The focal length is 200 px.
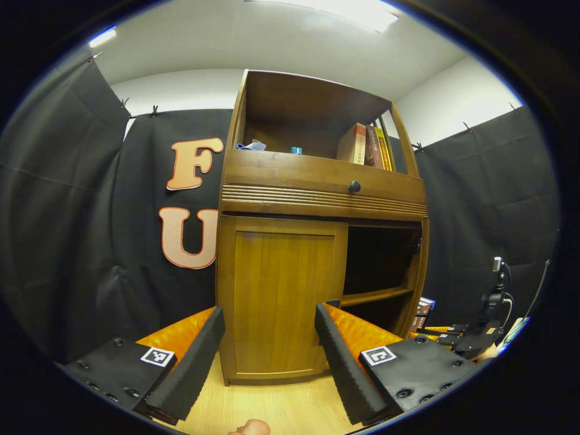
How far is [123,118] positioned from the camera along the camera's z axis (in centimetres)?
68.7

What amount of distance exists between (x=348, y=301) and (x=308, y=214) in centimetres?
30.6

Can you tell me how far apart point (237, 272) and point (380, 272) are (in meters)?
0.566

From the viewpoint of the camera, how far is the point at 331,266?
41.3 cm

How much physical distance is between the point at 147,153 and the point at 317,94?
36.50 inches

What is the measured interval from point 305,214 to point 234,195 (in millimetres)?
154

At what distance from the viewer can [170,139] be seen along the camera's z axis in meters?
0.852

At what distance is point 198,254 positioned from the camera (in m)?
0.816

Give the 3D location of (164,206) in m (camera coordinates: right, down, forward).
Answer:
(-0.615, -0.062, 0.808)

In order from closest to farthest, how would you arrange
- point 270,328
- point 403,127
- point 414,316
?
point 270,328, point 414,316, point 403,127

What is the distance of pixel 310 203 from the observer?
1.340 feet

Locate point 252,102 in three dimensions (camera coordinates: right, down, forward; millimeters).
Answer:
(-143, -555, 671)

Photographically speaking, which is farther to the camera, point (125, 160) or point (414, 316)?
point (125, 160)

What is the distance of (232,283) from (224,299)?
0.141 ft

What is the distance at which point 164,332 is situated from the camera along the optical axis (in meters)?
0.082

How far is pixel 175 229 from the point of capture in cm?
80.2

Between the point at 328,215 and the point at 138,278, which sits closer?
the point at 328,215

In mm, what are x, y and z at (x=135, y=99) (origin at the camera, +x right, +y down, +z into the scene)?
(-1339, -1240, 973)

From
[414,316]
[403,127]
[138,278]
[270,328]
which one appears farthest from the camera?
[138,278]

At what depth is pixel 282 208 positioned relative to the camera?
0.393 meters

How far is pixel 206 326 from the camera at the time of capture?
0.346 feet

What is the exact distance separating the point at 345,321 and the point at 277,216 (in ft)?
0.987

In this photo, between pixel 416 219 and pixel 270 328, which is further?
pixel 416 219
